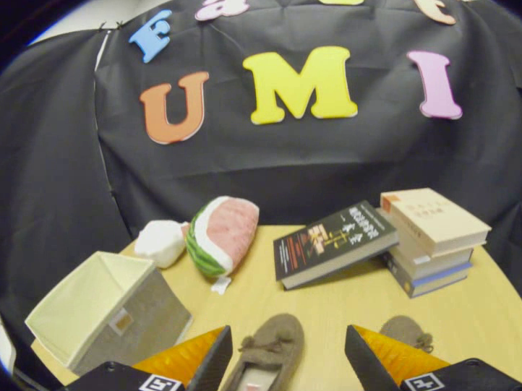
how far away is the storage box from the camera in this shot
Give it in cm. Answer: The image puts the storage box at a depth of 21.1 cm.
Quick question, how long is the dark book (cm)? Answer: The maximum extent of the dark book is roughly 25.8 cm.
Camera-to-dark book range (cm)? Answer: From the look of it, the dark book is 46.6 cm from the camera.
Can you tell how far the watermelon-slice plush is from the camera (cm)? Answer: The watermelon-slice plush is at a depth of 49.8 cm.
What's the depth of the wooden table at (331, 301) in this frame (cm)? Answer: Along the camera's viewing axis, the wooden table is 41.8 cm out.
